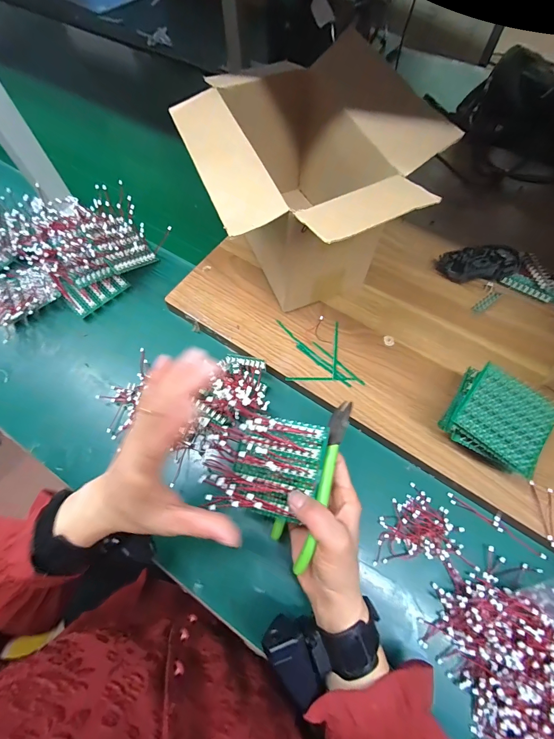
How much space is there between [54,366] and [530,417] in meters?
0.591

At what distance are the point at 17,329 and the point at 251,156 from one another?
42.3cm

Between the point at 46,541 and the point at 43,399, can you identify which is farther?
the point at 43,399

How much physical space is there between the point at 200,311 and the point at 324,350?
0.182m

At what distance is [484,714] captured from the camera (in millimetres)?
300

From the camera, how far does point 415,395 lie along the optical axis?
0.407 m

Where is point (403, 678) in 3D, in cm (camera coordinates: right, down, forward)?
(10.5, 25.8, 27.8)

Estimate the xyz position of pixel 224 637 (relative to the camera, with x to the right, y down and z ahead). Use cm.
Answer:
(-5.2, 26.7, 33.2)

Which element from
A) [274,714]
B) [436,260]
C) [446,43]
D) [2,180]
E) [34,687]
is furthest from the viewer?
[446,43]

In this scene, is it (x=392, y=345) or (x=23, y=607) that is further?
(x=392, y=345)

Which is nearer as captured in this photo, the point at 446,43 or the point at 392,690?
the point at 392,690

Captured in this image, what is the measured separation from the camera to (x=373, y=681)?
0.873ft

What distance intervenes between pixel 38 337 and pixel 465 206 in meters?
0.735

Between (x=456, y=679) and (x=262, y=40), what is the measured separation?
114.7 centimetres

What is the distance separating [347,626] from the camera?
271 mm

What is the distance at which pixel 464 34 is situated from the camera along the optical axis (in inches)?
62.26

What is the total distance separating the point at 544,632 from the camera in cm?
29.7

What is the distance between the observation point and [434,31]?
1.579 m

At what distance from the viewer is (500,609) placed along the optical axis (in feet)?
1.041

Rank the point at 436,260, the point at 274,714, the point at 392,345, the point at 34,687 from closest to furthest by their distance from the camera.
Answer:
the point at 34,687 → the point at 274,714 → the point at 392,345 → the point at 436,260

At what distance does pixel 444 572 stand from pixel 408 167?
0.419 metres

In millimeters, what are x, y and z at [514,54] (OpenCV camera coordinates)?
(437, -579, 613)

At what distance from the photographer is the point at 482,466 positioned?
14.64 inches
